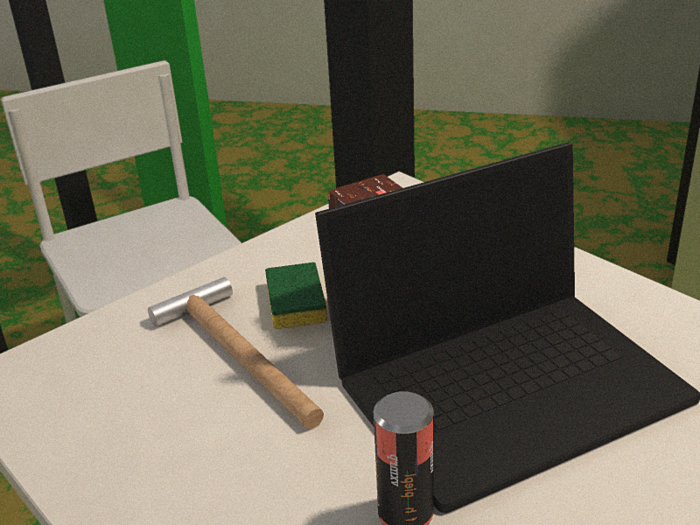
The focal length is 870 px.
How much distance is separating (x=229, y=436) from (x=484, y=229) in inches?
14.60

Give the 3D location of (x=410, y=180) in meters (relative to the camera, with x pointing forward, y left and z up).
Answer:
(1.425, -0.100, 0.135)

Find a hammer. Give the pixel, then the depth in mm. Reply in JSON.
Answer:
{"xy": [236, 346], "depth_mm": 1030}

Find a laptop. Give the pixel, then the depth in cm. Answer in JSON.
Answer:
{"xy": [486, 324], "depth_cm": 105.4}

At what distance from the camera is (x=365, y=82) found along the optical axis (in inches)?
86.36

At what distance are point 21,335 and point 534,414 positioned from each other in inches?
84.86

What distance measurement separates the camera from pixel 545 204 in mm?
1033

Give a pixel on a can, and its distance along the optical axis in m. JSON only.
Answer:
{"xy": [404, 458], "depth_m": 0.755}

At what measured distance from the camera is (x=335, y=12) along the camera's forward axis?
217.5 centimetres

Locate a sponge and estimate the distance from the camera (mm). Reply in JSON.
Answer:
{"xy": [296, 295], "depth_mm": 1107}

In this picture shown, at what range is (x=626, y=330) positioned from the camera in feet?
3.467

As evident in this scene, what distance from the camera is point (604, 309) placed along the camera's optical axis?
1.096 m

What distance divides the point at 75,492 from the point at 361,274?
0.372 metres

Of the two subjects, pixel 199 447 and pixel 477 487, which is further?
pixel 199 447

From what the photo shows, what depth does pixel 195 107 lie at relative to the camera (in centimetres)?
271.6

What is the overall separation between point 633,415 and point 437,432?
0.208 metres

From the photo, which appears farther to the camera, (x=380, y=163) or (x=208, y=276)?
(x=380, y=163)

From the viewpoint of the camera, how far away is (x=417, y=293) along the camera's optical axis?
3.262 ft

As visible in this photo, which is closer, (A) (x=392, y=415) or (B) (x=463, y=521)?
(A) (x=392, y=415)

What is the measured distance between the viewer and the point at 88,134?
2.204 m

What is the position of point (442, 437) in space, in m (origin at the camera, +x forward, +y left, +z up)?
(0.900, -0.096, -0.181)
